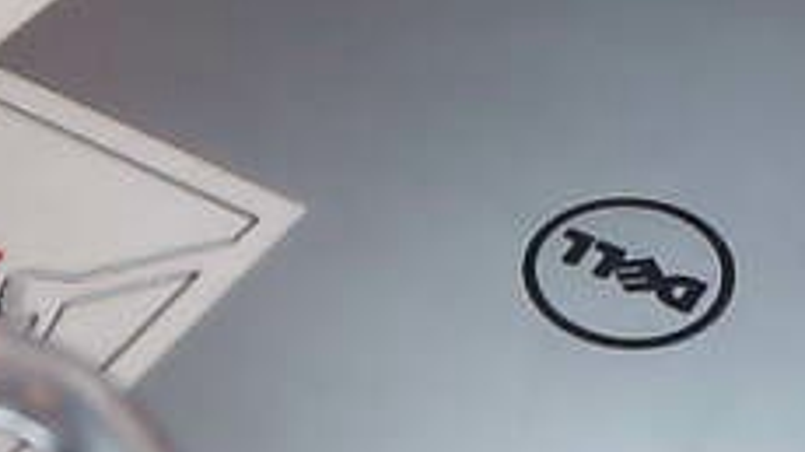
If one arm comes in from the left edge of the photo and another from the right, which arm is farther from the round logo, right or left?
Left.
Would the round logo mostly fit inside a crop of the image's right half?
Yes.
